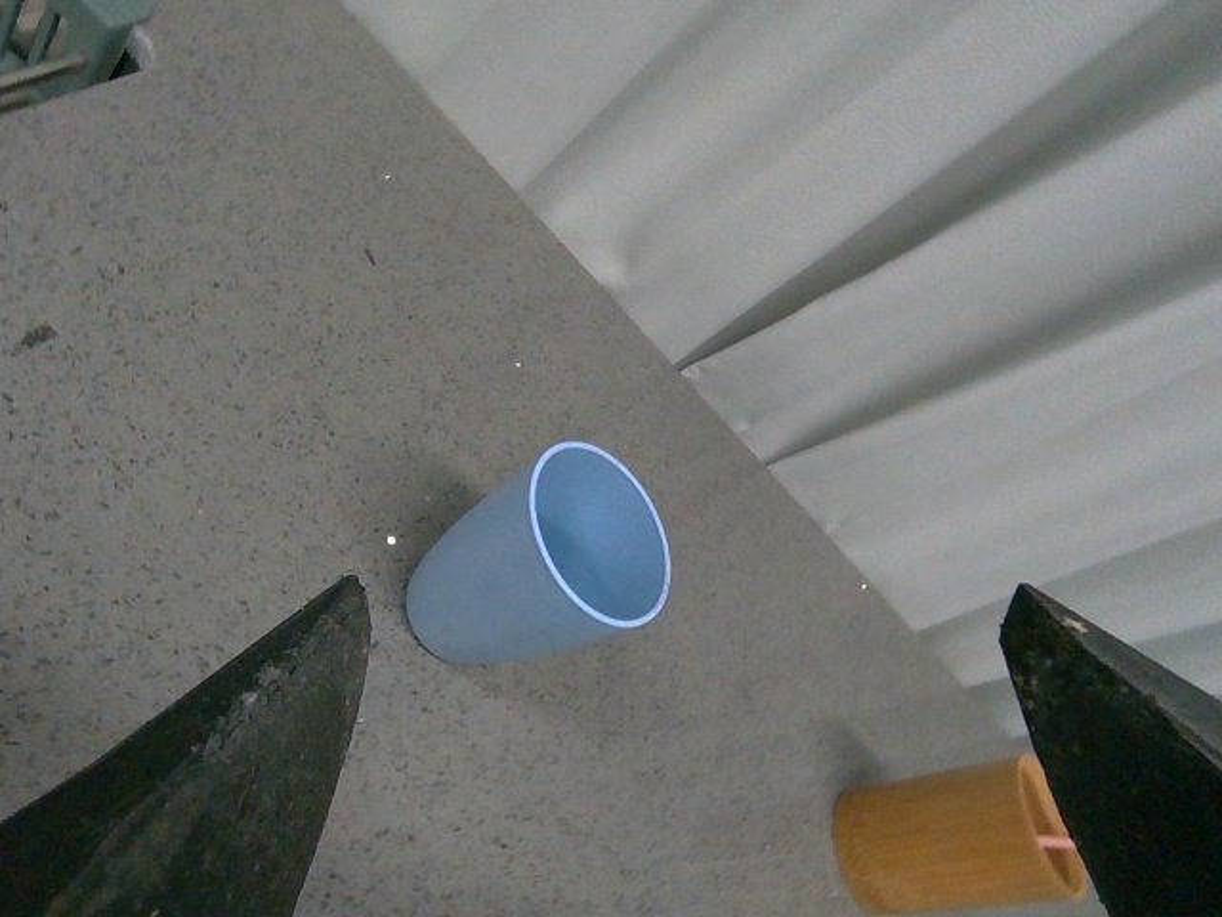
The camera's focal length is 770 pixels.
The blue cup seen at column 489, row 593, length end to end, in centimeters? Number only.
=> 11.5
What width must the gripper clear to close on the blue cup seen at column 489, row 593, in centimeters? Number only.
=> 7.0
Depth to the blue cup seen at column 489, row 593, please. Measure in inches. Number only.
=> 11.5
